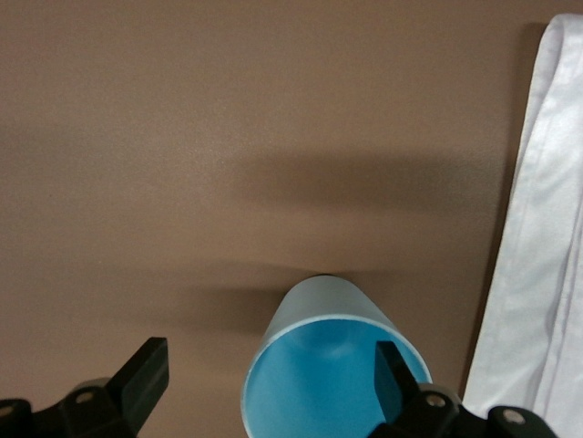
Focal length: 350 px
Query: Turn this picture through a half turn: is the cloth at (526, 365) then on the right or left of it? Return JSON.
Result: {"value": "left"}
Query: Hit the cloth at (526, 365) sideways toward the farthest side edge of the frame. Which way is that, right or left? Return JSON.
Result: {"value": "left"}
